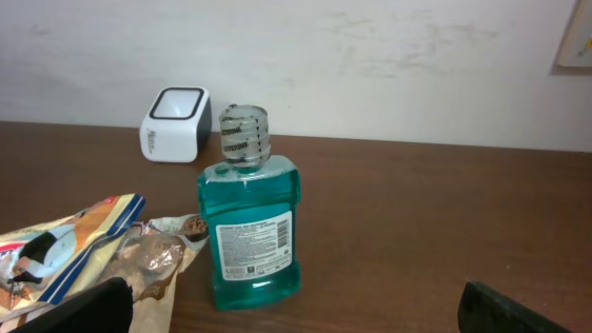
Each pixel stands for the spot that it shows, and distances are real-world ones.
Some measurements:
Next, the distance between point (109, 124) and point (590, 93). 33.9 in
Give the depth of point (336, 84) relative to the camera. 23.2 in
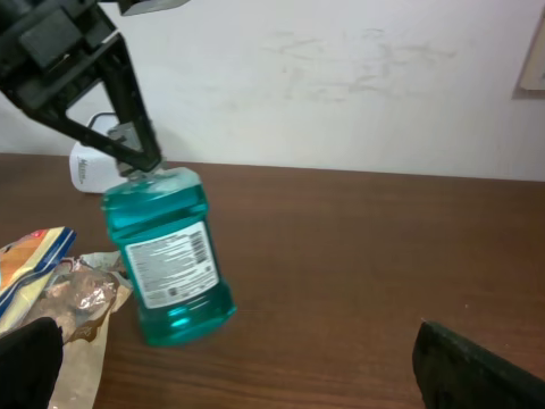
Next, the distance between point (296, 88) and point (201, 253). 15.6 in
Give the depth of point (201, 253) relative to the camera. 9.9 in
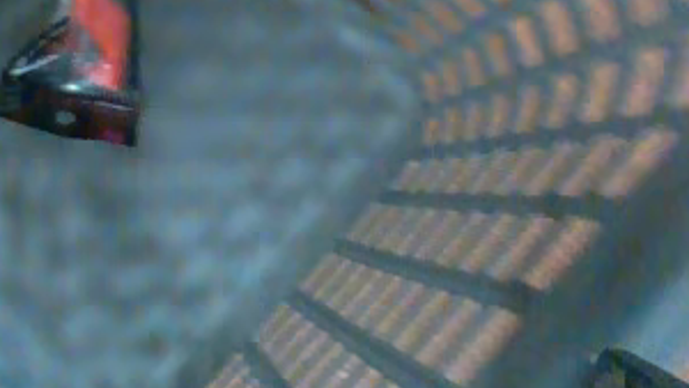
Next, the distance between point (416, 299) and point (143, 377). 7.3 in
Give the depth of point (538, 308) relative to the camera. 8.5 in
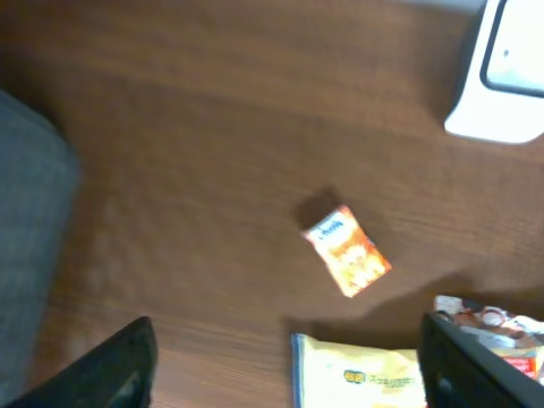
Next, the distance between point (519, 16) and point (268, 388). 16.5 in
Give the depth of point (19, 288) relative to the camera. 14.0 in
